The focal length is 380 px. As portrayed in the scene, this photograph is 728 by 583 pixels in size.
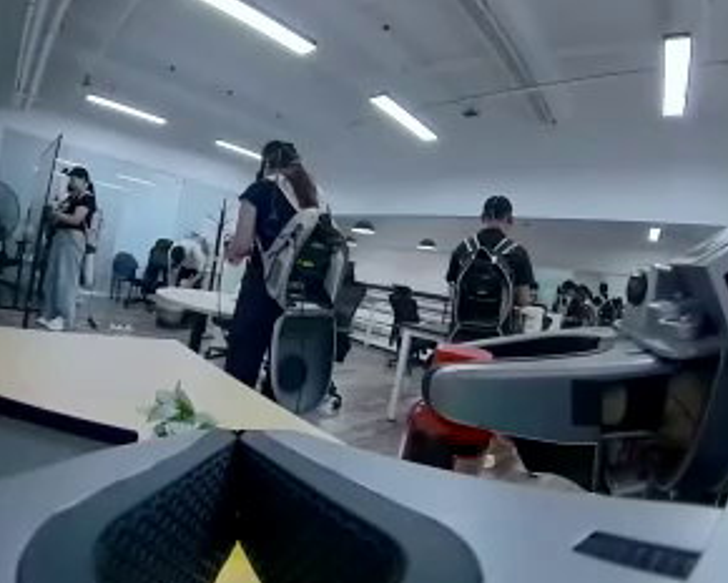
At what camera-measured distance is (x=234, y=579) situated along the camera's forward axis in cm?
25.1

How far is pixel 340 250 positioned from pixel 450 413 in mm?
1554

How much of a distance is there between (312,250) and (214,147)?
480.4 centimetres

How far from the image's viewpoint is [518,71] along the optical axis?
385.5cm

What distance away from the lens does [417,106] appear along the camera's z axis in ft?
17.216

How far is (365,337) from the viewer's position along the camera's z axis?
6.007 meters

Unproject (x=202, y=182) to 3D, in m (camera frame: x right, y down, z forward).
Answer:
(-2.455, -1.699, 5.335)

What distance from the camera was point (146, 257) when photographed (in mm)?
4980

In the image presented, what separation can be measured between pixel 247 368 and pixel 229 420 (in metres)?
1.088

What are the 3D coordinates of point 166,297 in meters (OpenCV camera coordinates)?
(-1.049, 0.055, 1.865)

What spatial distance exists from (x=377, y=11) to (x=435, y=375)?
421.5 centimetres

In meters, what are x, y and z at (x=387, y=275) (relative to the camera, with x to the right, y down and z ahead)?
(0.369, -0.245, 5.968)

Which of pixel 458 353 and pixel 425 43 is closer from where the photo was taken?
pixel 458 353

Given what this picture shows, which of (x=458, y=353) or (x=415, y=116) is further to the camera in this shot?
(x=415, y=116)

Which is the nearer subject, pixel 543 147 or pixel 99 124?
pixel 99 124

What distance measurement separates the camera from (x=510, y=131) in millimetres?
5511

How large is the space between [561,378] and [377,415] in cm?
314.3

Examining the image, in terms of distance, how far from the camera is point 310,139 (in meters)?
6.038

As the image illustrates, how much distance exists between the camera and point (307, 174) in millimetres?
1728

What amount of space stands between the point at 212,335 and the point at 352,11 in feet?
12.175

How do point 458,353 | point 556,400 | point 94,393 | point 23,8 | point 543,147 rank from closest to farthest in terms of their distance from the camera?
point 556,400 < point 458,353 < point 94,393 < point 23,8 < point 543,147

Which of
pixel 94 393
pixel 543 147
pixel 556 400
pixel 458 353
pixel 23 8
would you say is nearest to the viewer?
pixel 556 400

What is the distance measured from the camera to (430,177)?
227.98 inches
